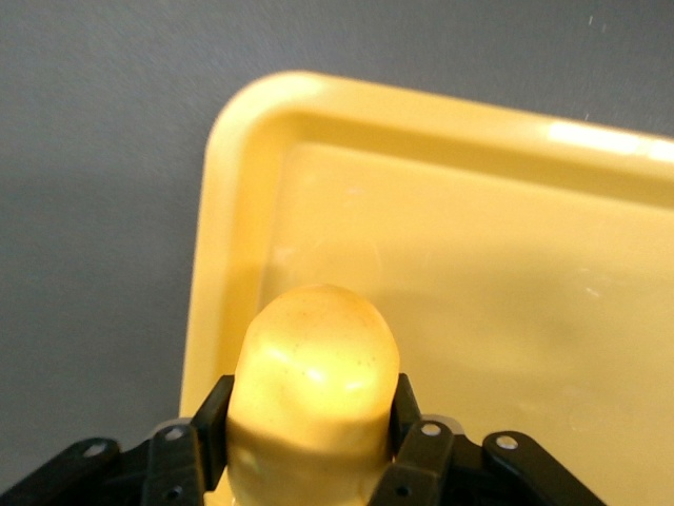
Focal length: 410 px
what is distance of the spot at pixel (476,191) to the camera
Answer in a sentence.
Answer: Its depth is about 188 mm.
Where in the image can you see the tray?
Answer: (475,265)
